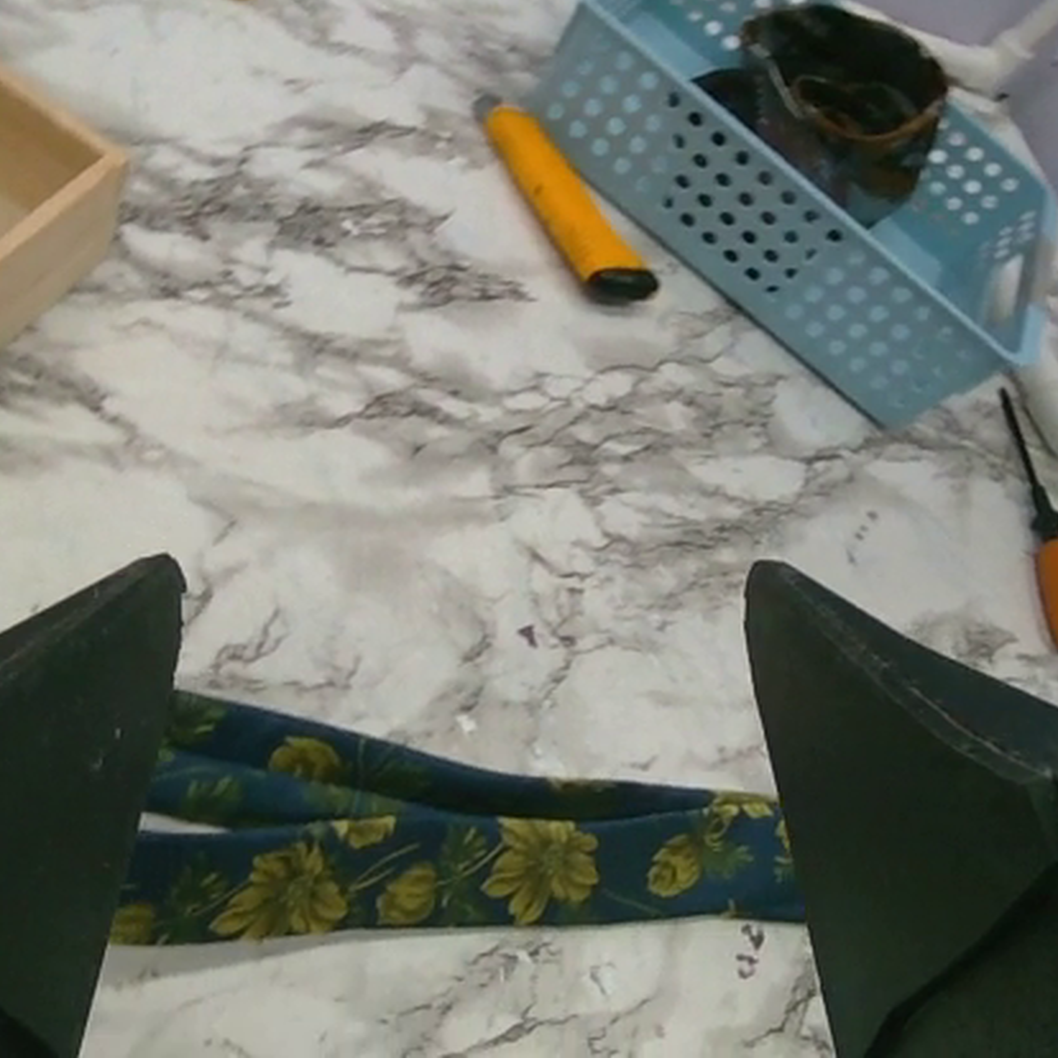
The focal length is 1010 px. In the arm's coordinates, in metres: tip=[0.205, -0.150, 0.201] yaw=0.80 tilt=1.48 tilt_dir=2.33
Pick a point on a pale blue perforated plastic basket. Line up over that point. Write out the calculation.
Pale blue perforated plastic basket: pixel (911, 305)
Going straight down, the gripper lands at: (190, 841)
Error right in the picture ≈ 0.289 m
Error up in the picture ≈ 0.271 m
Picture right, in the arm's axes = (cos(yaw), sin(yaw)) = (cos(0.80), sin(0.80)) = (0.697, 0.717)
Picture up, in the arm's axes = (-sin(yaw), cos(yaw)) = (-0.717, 0.697)
Move = error right · picture right + error up · picture up = 0.289 · (0.697, 0.717) + 0.271 · (-0.717, 0.697) = (0.007, 0.396) m
Goal = tip + move = (0.205, -0.150) + (0.007, 0.396) = (0.212, 0.246) m
Distance to move = √(0.007² + 0.396²) = 0.396 m
Lined up already (within 0.02 m)? 0.396 ≥ 0.02, so no
